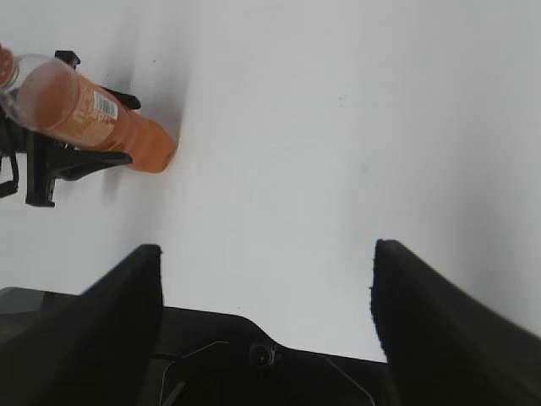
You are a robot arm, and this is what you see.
**Question:** What's nearer the camera in this picture, pixel (220, 85) or pixel (330, 360)? Use a full sentence.
**Answer:** Of pixel (220, 85) and pixel (330, 360), the one in front from the camera's view is pixel (330, 360).

**Question:** Figure out whether pixel (506, 78) or pixel (51, 262) is nearer the camera. Use a full sentence.
**Answer:** When pixel (51, 262) and pixel (506, 78) are compared by distance to the camera, the closer is pixel (506, 78).

**Question:** Camera-to-pixel (85, 147) range, in millimeters? Use a full sentence.
**Answer:** Along the camera's viewing axis, pixel (85, 147) is 390 millimeters out.

